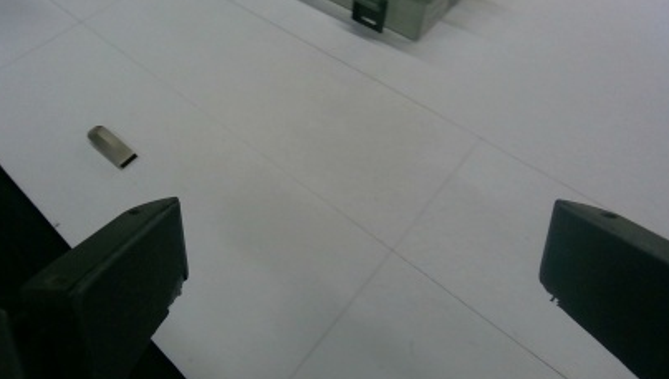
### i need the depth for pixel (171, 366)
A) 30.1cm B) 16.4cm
B

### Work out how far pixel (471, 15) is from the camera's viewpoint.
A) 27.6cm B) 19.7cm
A

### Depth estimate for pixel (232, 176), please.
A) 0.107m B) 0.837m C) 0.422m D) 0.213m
D

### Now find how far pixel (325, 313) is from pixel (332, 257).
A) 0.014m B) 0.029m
B

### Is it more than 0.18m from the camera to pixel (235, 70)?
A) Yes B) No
A

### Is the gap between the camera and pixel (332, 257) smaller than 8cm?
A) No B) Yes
A

